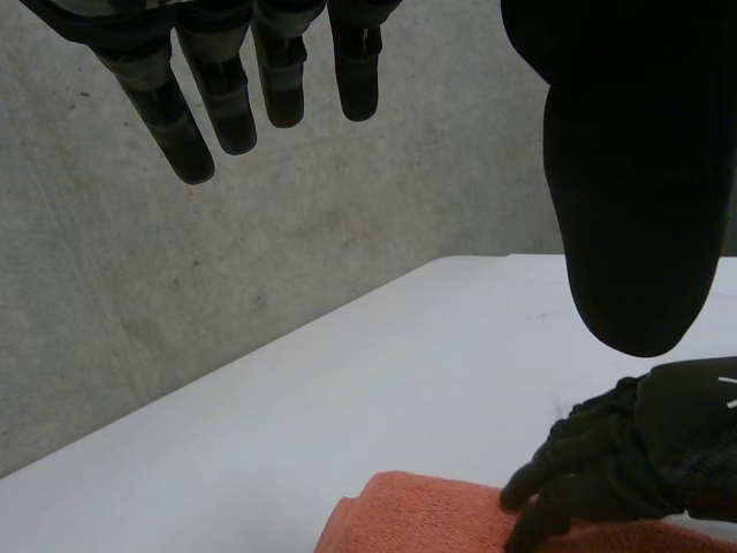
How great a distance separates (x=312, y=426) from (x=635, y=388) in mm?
324

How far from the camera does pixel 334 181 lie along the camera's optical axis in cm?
83.5

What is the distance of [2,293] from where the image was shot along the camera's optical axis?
21.52 inches

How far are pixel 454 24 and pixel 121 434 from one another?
102.1 centimetres

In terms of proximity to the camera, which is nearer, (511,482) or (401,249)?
(511,482)

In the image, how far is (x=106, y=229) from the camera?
2.006 feet

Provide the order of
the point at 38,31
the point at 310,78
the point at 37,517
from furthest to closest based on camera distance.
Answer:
the point at 310,78
the point at 38,31
the point at 37,517

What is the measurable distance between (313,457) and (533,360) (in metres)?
0.251

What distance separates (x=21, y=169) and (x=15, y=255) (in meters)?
0.105

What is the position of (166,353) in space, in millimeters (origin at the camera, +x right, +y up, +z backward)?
(-302, -108, -669)

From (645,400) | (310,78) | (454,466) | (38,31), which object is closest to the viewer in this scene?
(645,400)

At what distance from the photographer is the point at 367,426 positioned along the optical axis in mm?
445

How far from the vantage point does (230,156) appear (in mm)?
711

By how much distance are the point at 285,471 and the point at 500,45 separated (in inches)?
43.42

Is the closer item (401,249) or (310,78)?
(310,78)

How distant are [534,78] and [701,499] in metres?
1.253

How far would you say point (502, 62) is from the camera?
3.670 ft

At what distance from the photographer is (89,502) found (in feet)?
1.465

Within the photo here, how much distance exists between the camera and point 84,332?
60.3 centimetres

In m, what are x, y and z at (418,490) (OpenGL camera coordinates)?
(0.034, -0.147, -0.316)

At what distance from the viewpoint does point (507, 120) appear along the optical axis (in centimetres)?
114.3

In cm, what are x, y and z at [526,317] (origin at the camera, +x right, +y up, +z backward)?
(20.6, -4.9, -59.1)

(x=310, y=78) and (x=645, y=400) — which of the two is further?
(x=310, y=78)
